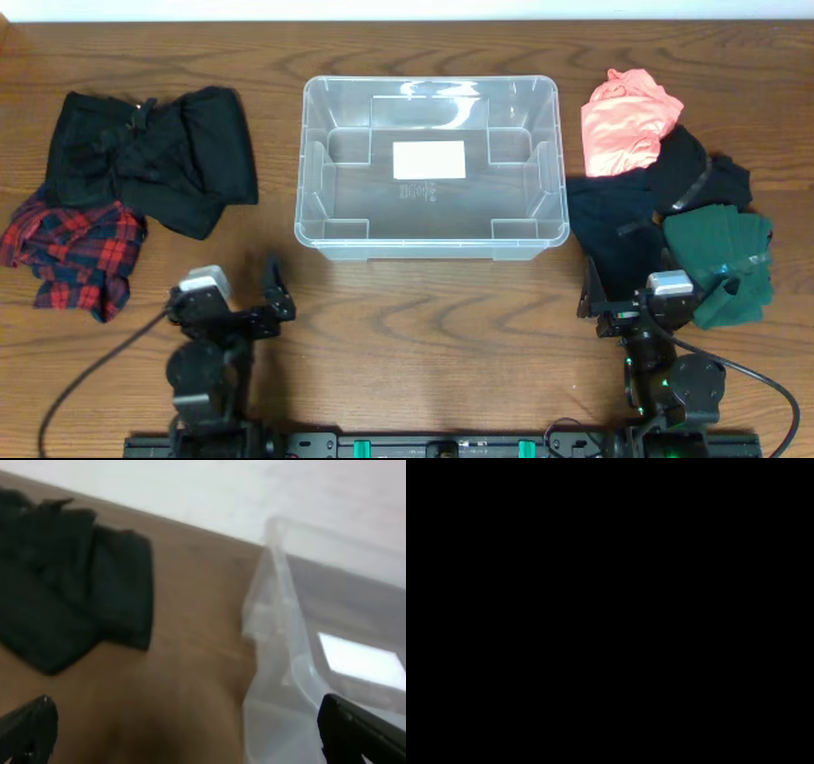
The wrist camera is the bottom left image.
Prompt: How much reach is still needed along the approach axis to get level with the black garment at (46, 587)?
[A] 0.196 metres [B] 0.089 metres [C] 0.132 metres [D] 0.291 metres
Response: A

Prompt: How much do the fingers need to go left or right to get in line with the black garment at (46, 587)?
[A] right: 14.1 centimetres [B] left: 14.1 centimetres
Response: B

